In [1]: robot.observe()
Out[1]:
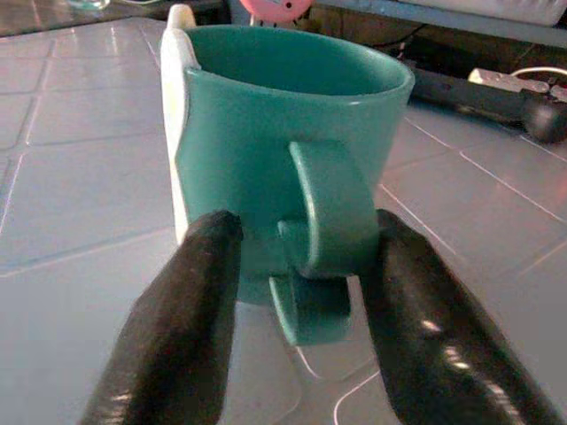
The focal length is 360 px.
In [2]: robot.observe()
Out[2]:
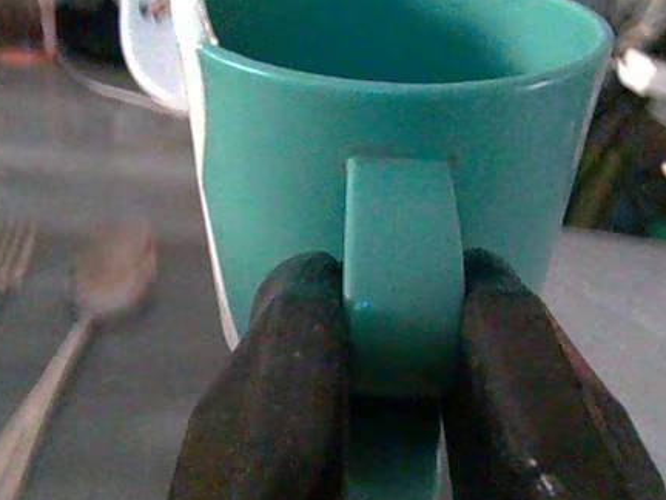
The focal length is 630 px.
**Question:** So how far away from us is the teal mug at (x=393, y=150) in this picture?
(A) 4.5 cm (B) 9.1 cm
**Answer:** (B) 9.1 cm

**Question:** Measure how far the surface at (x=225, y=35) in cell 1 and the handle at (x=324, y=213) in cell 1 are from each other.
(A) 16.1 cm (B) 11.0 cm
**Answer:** (B) 11.0 cm

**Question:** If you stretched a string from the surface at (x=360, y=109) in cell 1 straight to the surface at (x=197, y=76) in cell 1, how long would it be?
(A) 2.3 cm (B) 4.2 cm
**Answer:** (B) 4.2 cm

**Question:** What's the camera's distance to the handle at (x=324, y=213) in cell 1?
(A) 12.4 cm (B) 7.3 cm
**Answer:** (B) 7.3 cm

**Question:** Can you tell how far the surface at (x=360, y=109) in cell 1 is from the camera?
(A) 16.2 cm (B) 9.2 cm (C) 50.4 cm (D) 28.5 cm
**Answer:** (B) 9.2 cm

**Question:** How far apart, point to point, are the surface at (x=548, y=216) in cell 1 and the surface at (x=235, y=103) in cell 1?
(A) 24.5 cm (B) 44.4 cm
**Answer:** (A) 24.5 cm

